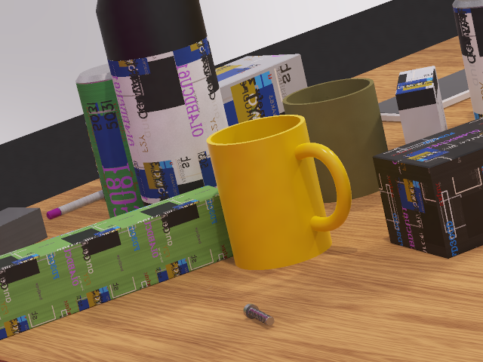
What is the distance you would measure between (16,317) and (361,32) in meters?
5.92

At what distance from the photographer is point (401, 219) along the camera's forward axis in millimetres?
1183

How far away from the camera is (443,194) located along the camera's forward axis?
113.8 centimetres

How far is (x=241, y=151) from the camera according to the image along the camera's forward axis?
119.3 centimetres

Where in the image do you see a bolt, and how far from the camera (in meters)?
[257, 314], 1.102 meters

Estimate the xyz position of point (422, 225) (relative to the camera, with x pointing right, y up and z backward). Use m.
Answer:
(0.120, -0.029, -1.161)

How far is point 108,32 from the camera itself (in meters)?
1.27

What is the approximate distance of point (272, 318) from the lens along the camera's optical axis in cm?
109.1

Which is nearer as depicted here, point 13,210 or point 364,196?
point 364,196

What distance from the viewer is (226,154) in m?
1.20

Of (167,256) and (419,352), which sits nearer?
(419,352)

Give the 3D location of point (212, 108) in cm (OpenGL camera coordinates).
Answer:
(-2.1, 5.3, -128.6)

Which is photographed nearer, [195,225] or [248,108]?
[195,225]

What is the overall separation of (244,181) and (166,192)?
4.18 inches

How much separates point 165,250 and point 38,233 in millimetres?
222

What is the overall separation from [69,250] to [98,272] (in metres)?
0.03

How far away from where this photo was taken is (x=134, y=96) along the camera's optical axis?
1.27 meters

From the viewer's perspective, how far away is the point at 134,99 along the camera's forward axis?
127.5 centimetres
